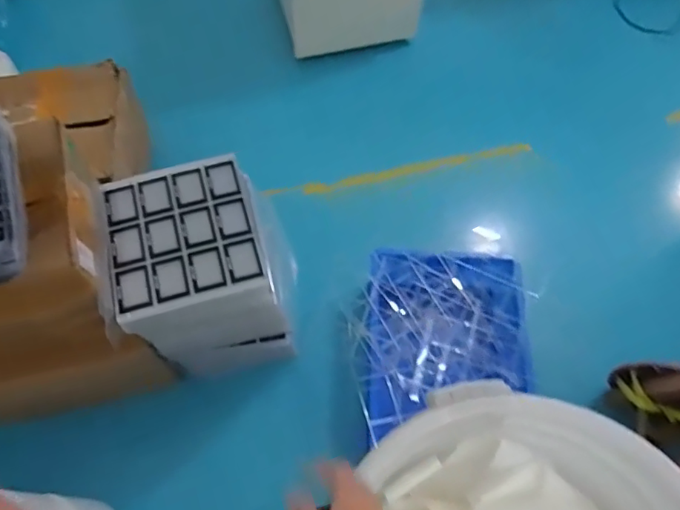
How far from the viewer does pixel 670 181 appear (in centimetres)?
215.4

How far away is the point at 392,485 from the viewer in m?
0.87

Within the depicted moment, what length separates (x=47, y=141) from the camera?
917 mm

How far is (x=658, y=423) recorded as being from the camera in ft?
3.85

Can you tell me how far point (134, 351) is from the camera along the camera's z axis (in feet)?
3.58

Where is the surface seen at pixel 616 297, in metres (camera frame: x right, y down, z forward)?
(0.896, 0.139, 1.790)

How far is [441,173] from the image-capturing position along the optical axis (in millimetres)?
1743

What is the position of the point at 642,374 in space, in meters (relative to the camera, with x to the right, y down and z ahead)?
(0.637, 0.253, 1.166)

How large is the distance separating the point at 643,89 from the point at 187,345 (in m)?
1.91

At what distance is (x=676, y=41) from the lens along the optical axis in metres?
1.96

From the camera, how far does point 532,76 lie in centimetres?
219.7

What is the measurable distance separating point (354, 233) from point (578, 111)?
1.14 m

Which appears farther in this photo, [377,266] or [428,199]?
[428,199]

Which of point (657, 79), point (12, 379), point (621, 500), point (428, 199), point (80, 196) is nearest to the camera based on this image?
point (621, 500)

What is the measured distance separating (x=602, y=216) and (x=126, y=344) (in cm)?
200.9

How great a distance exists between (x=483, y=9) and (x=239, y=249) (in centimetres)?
153.2

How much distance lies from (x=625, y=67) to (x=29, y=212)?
81.21 inches

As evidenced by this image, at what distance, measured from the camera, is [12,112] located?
4.405 feet

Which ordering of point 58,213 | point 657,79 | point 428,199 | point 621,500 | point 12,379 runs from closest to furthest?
point 621,500 < point 58,213 < point 12,379 < point 428,199 < point 657,79

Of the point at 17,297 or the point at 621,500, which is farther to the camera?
the point at 17,297

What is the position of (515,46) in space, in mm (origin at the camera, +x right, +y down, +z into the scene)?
(677, -811, 2116)

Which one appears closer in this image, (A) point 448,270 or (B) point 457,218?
(A) point 448,270

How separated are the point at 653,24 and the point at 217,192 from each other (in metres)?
1.77
